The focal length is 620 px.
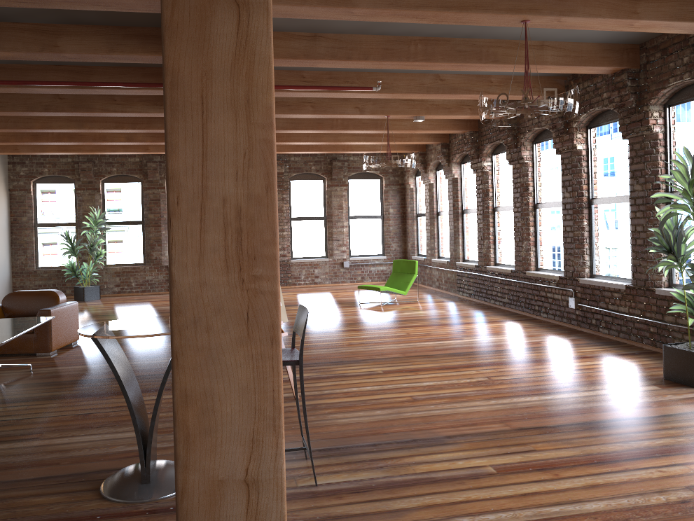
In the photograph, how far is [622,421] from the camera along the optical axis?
452 cm

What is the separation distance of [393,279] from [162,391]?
8.82 m

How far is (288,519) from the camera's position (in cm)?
316

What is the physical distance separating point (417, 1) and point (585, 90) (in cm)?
396

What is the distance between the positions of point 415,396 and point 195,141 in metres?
4.09

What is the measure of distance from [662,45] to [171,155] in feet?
21.1

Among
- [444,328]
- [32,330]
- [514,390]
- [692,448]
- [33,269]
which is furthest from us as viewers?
[33,269]

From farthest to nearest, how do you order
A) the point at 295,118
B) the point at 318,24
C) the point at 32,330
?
the point at 295,118 → the point at 32,330 → the point at 318,24

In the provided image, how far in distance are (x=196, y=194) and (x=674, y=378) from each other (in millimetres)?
5256

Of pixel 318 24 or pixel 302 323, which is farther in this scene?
pixel 318 24

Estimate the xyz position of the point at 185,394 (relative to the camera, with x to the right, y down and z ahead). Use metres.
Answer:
(-0.43, 0.35, 1.66)

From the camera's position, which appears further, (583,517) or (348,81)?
(348,81)

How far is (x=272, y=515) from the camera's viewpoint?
1.72 meters

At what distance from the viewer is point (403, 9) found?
4.72 m

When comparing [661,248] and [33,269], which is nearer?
[661,248]

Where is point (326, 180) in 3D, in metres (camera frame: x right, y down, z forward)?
(-0.51, -2.01, 15.43)

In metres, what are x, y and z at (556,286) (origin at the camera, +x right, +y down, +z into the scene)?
(2.96, 0.37, 8.79)

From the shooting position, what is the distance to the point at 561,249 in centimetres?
899

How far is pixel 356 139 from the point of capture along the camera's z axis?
12142mm

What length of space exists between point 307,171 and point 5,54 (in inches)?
392

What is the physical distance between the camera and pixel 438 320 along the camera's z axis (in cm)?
949

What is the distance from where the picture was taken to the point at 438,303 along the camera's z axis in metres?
11.5

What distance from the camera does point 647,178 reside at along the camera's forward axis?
22.5 ft
